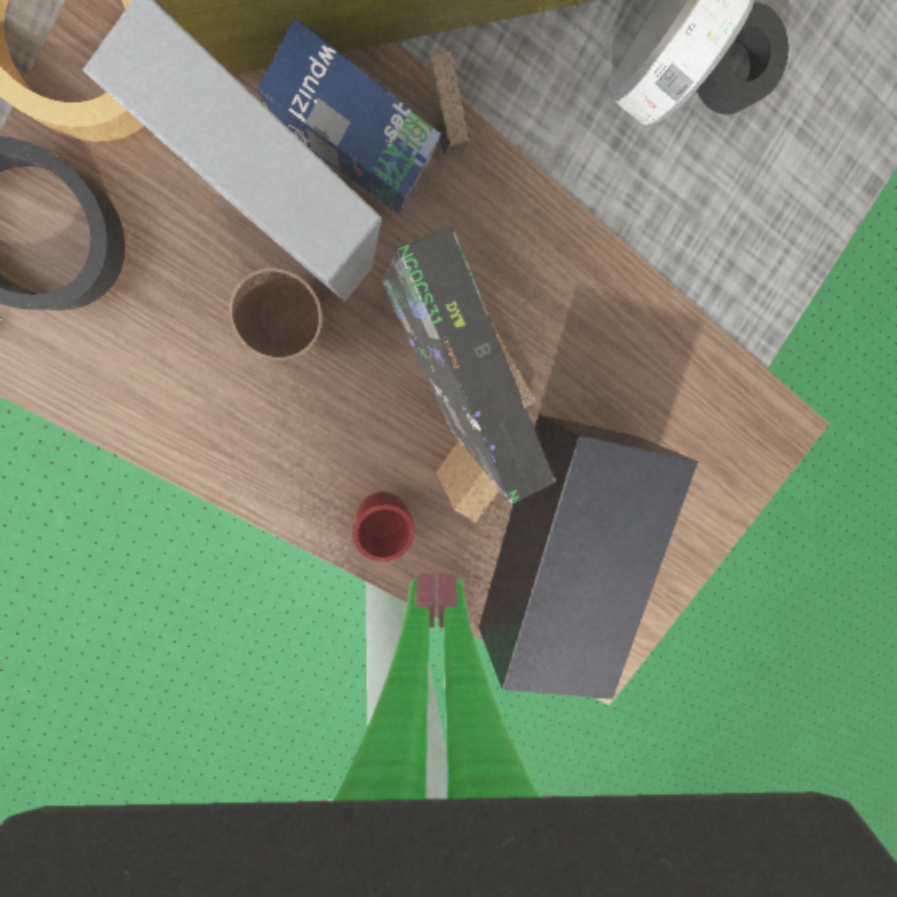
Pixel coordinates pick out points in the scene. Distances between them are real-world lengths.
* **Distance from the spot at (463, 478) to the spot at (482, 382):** 132 mm
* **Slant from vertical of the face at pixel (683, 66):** 45°
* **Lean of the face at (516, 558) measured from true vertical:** 0°
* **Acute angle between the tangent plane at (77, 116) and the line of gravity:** 90°
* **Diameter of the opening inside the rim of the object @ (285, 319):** 48 mm
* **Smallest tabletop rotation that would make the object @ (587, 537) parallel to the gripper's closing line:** 77°
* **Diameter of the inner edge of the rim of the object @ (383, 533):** 38 mm
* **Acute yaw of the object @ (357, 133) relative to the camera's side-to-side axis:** 33°
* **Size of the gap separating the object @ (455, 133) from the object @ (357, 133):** 9 mm
